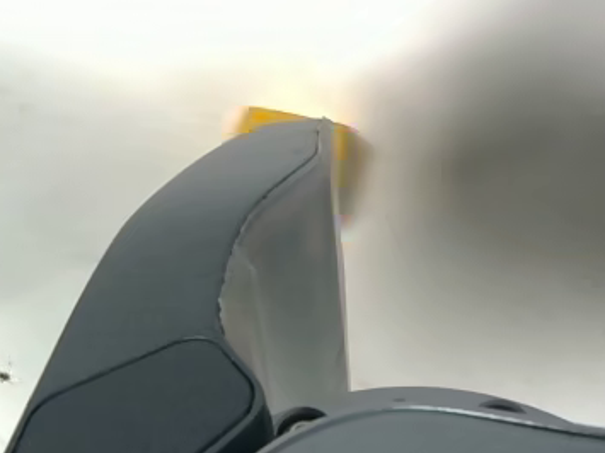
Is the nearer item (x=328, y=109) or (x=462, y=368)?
(x=328, y=109)

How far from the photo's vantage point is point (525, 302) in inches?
11.73

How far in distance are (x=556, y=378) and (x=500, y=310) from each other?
0.052 metres

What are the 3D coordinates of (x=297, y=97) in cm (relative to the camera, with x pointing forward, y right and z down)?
(25.6, -0.2, -5.0)

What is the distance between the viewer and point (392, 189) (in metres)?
0.274

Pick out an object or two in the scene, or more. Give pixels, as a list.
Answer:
- yellow cube (261, 118)

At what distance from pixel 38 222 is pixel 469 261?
0.196 metres

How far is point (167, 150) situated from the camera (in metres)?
0.279

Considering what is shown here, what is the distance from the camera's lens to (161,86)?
10.30 inches

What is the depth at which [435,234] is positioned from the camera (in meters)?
0.284

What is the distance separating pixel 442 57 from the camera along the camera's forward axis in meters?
0.239

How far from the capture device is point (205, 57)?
0.826 ft

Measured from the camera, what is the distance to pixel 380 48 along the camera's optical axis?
0.788 ft

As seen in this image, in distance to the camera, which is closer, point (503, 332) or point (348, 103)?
point (348, 103)

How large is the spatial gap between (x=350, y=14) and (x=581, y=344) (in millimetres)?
188

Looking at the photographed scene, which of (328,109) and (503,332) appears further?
(503,332)

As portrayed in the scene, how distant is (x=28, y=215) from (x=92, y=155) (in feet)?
0.164

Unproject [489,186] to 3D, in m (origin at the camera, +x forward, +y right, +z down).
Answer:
(0.267, 0.076, -0.016)
